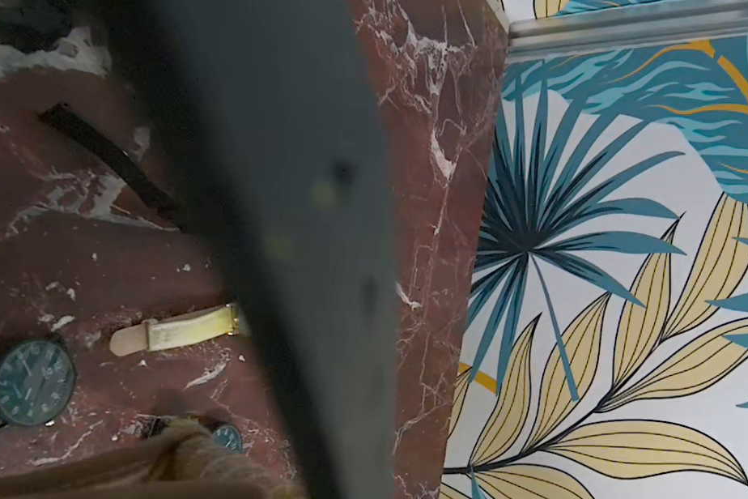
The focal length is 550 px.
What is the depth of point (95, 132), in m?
0.262
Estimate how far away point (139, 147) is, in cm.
30.1
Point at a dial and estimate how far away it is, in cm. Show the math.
Position in the image: (31, 379)
Edge pixels: (33, 339), (33, 425)
Size in pixels = 425 - 339 = 86 px
Real size ≈ 3.9 cm
Distance from the camera = focal length × real size / size in pixels = 550 × 3.9 / 86 = 24.9 cm
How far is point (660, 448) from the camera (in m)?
0.644
